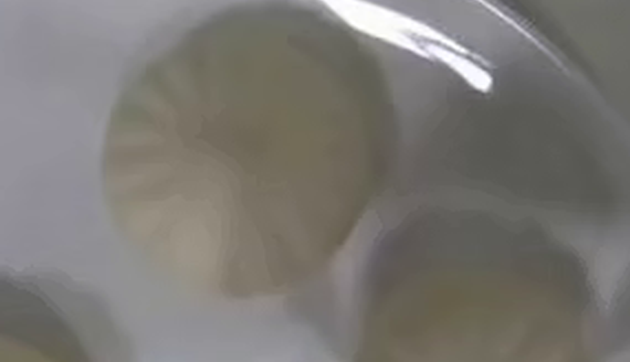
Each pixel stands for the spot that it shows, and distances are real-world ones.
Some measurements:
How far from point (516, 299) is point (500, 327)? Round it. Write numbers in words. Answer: one centimetre
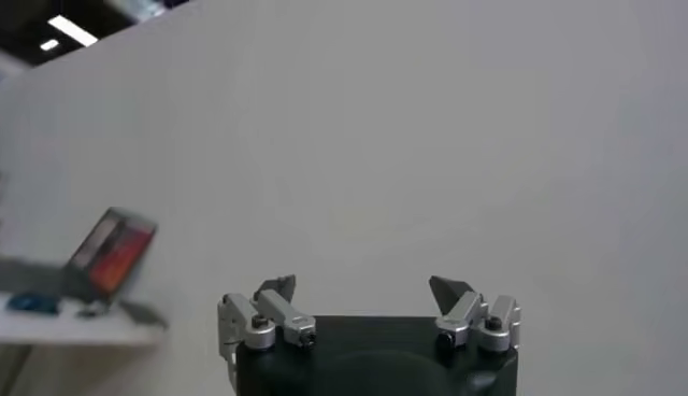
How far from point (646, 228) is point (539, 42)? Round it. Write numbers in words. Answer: thirty-one centimetres
